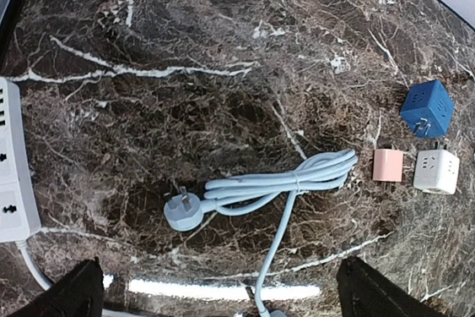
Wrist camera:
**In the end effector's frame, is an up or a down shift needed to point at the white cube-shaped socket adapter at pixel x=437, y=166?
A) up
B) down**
B) down

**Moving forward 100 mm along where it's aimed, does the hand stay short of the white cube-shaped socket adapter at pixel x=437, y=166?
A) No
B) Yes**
B) Yes

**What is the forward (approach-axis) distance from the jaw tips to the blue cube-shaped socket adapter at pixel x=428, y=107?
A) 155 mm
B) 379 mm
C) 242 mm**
C) 242 mm

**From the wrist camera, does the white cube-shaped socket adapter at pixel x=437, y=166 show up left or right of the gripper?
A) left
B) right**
B) right

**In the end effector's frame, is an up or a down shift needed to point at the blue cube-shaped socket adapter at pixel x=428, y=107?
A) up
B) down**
B) down

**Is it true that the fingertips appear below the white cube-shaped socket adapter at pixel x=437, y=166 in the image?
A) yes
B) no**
A) yes

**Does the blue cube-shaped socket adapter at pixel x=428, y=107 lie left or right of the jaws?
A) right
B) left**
A) right

